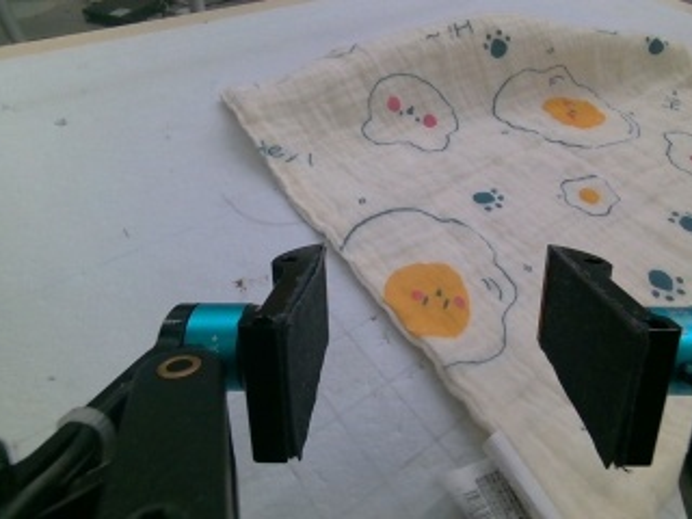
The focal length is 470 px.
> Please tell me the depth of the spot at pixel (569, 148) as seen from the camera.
about 9.8 inches
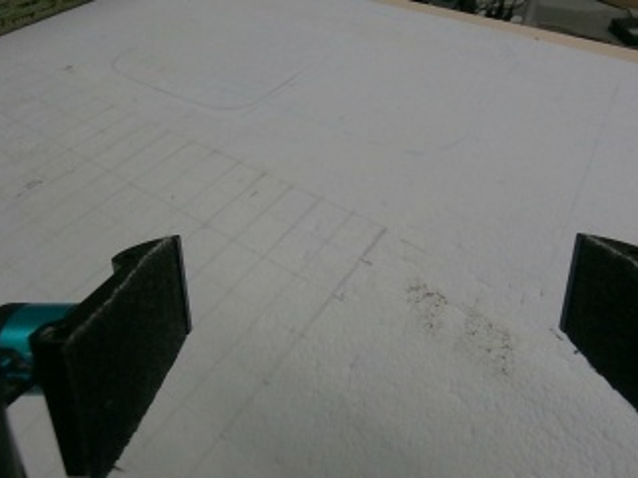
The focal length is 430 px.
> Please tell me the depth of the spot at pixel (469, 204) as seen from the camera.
about 9.0 inches
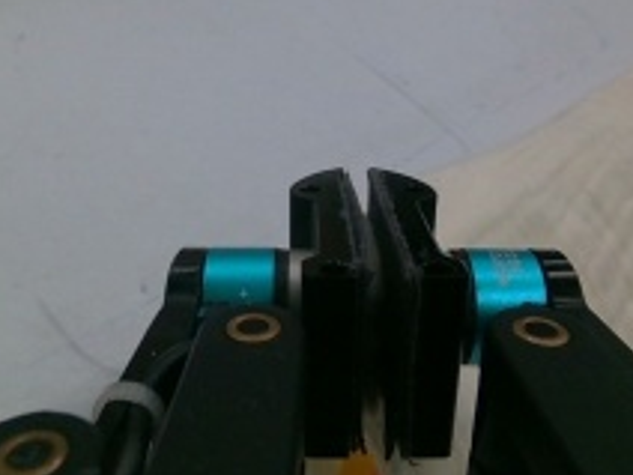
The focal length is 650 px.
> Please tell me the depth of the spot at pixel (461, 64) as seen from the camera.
about 10.1 inches
